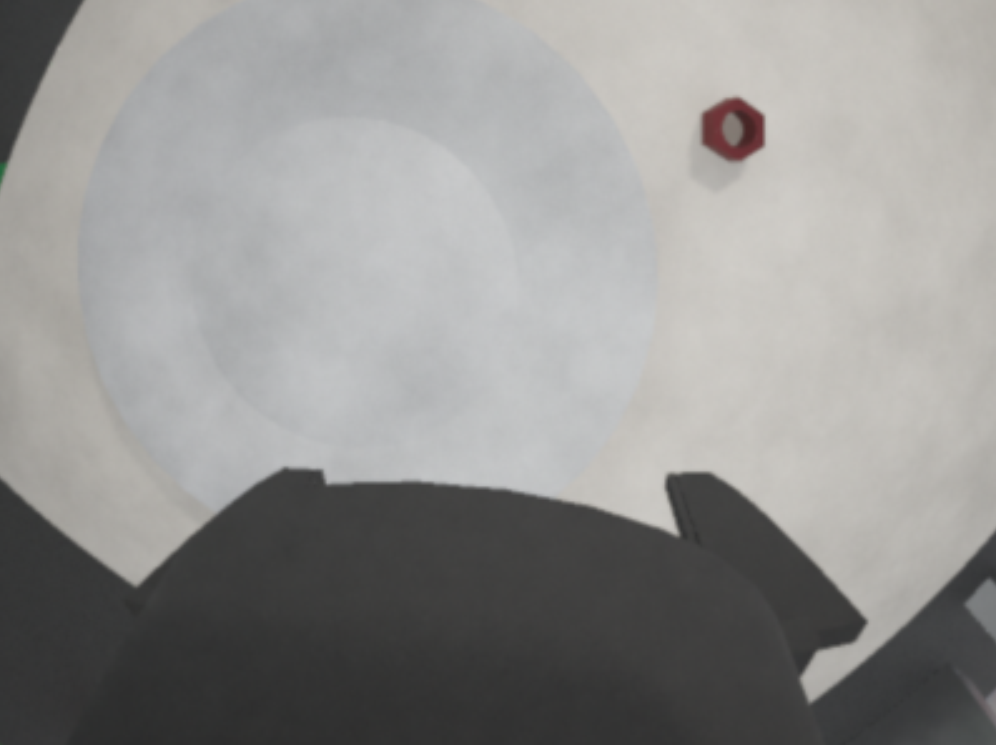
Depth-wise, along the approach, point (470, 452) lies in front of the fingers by 0.124 metres.
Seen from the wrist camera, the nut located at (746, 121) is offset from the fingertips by 0.103 metres right.
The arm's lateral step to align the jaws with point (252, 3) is 0.102 metres left.
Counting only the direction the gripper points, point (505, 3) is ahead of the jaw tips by 0.148 metres.
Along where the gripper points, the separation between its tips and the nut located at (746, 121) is 0.151 metres.
